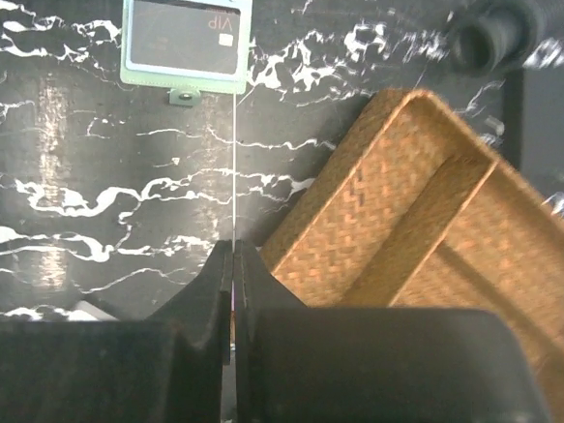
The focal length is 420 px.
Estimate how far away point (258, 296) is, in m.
0.090
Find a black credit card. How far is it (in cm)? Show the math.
Position in the image: (184, 31)
Opposite edges: (131, 28), (237, 41)
Size in pixels = √((237 − 131)² + (41 − 28)²) = 107 px
Actual size ≈ 8.6 cm
Depth = focal length × actual size / size in pixels = 420 × 8.6 / 107 = 33.8 cm
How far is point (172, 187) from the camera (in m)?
0.362
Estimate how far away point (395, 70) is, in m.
0.388
